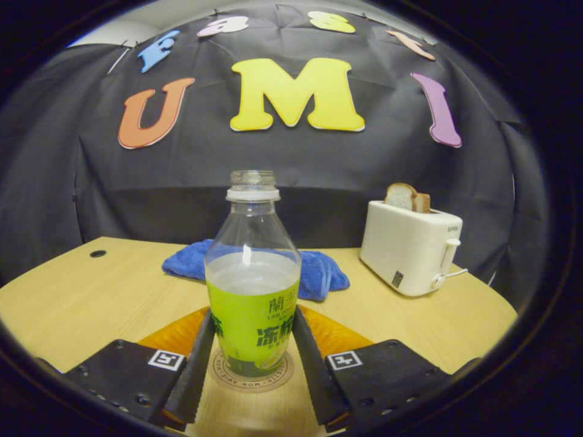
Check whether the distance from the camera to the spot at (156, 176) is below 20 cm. no
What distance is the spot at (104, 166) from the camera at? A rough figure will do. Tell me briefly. The spot at (104, 166) sits 43 cm from the camera.
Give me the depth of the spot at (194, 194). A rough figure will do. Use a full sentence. In this image, the depth of the spot at (194, 194) is roughly 45 cm.
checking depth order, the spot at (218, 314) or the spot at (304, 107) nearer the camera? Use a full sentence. Of the spot at (304, 107) and the spot at (218, 314), the one nearer the lens is the spot at (218, 314).
